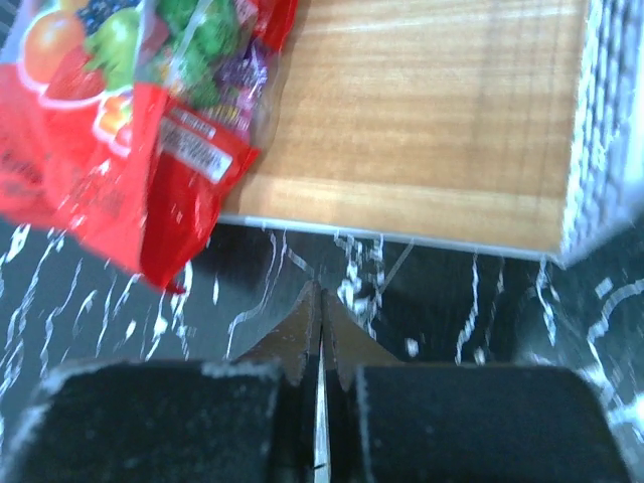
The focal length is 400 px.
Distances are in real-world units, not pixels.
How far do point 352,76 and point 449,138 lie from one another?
56 millimetres

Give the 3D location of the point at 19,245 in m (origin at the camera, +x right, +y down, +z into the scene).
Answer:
(-0.208, -0.001, 0.265)

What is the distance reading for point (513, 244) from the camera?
14.9cm

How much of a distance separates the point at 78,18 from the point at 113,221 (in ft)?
0.306

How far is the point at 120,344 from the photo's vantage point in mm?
219

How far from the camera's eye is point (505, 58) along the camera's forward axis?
16.0 cm

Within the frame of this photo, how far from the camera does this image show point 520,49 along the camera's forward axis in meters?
0.158

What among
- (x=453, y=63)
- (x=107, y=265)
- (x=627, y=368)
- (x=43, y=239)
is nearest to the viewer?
(x=627, y=368)

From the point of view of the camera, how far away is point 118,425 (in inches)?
1.24

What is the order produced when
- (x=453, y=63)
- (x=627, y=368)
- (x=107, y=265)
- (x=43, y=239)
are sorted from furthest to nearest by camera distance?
(x=43, y=239) > (x=107, y=265) > (x=453, y=63) > (x=627, y=368)

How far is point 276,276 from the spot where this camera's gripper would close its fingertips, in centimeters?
4.9

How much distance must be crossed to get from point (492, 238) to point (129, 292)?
193 millimetres

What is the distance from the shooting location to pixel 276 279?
0.193 meters

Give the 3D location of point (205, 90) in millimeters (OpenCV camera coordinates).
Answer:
(-51, -66, 166)

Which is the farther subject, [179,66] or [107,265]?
[107,265]

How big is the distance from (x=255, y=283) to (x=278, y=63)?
109 millimetres

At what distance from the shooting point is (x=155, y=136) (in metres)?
0.148

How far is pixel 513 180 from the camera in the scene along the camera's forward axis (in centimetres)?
15.0

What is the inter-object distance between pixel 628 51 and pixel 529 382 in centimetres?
16.7

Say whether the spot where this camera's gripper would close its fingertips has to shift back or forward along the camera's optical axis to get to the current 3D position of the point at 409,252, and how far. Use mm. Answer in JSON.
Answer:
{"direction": "forward", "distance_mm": 23}

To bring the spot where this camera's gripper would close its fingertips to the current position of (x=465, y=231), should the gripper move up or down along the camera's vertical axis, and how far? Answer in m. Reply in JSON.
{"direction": "up", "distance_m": 0.025}

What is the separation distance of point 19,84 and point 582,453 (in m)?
0.232

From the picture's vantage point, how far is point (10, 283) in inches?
10.28

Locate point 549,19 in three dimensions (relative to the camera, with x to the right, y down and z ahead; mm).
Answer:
(90, -91, 156)

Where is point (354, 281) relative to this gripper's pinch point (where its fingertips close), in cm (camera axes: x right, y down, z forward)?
(1.5, -0.3, 2.9)

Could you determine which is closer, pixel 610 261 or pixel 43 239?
pixel 610 261

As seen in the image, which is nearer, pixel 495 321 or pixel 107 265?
pixel 495 321
